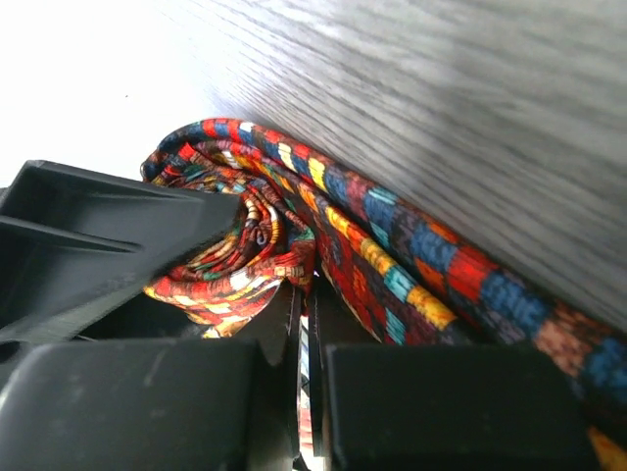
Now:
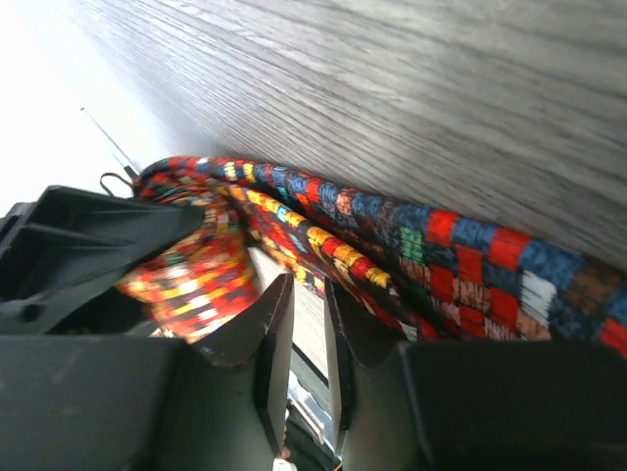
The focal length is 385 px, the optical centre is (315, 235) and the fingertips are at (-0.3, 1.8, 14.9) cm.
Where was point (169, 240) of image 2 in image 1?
[189, 247]
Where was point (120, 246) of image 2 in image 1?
[123, 252]
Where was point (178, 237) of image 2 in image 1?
[202, 245]
